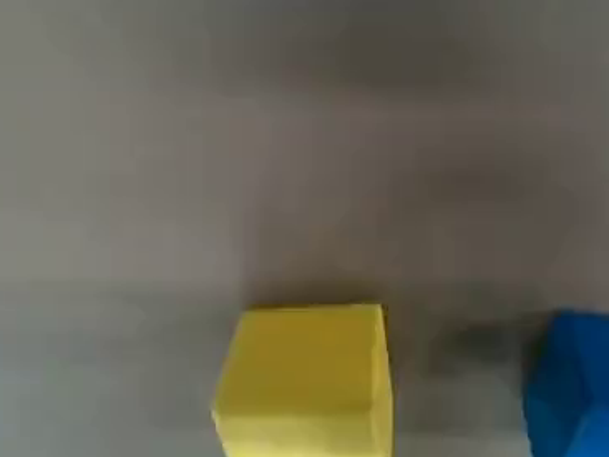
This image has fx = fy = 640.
Q1. need distance the surface at (578, 374) to the surface at (178, 54)
Give it in centimetres.
A1. About 14.8 centimeters, straight-line.

Q2. Is the surface at (578, 374) nearer the camera than the surface at (62, 240), or is it the reverse?
A2. The surface at (578, 374) is nearer.

Q3. Less than 38 centimeters between the lens and the surface at (7, 203)? Answer yes or no.
A3. Yes

Q4. Tell me how far into the scene the surface at (360, 178) sits, measured from the camera. Give it in centimetres.
A4. 19.6 centimeters from the camera.

